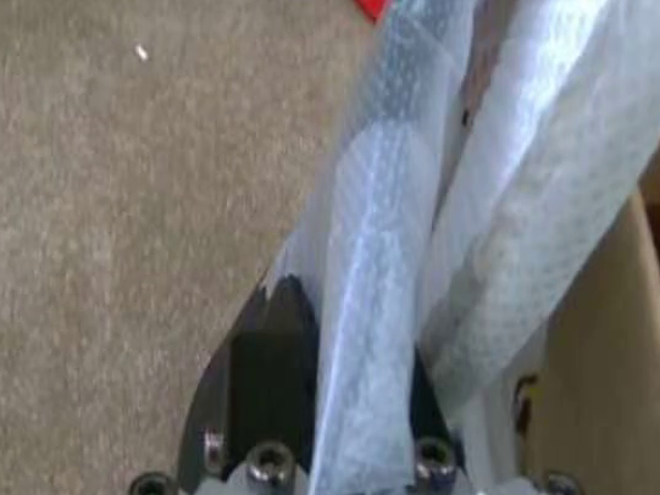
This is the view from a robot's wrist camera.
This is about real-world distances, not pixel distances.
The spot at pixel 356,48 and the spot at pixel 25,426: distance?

15.5 inches

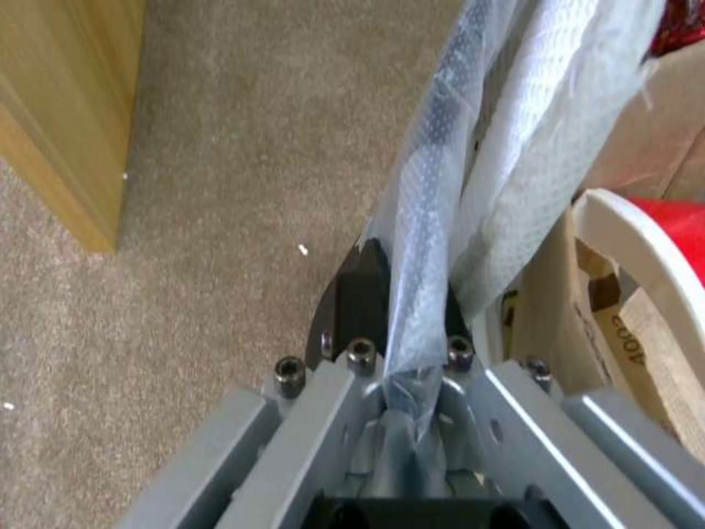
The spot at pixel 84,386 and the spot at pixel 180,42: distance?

12.6 inches

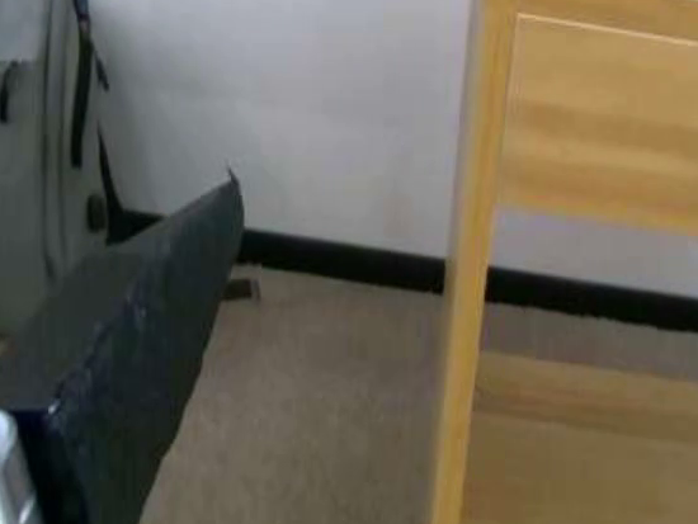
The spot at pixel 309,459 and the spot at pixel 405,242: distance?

14.6 inches

